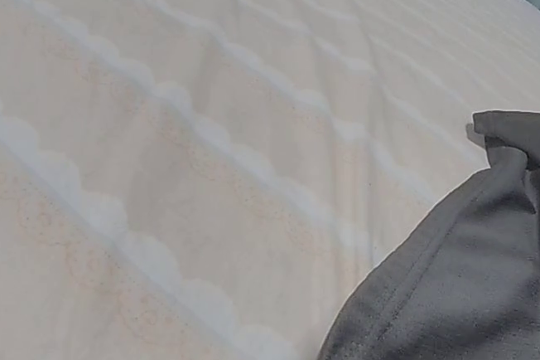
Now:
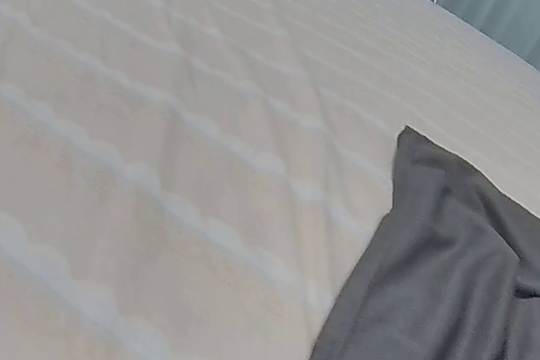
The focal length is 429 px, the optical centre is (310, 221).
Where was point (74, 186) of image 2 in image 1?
[98, 98]
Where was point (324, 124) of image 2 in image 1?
[372, 69]
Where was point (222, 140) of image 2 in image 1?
[262, 71]
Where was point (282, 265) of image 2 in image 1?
[316, 199]
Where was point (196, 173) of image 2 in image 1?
[231, 99]
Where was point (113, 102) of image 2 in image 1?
[151, 25]
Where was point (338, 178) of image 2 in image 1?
[383, 123]
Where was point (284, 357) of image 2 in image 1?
[308, 296]
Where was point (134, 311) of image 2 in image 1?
[146, 227]
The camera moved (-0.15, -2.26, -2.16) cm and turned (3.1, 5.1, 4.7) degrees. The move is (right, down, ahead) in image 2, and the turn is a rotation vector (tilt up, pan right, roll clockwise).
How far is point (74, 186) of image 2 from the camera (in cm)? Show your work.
In image 1: (98, 98)
Lens distortion: too large to triangulate
Depth by eye ≈ 21.1 cm
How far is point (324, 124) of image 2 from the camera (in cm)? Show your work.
In image 1: (372, 69)
Lens distortion: too large to triangulate
Depth by eye ≈ 35.9 cm
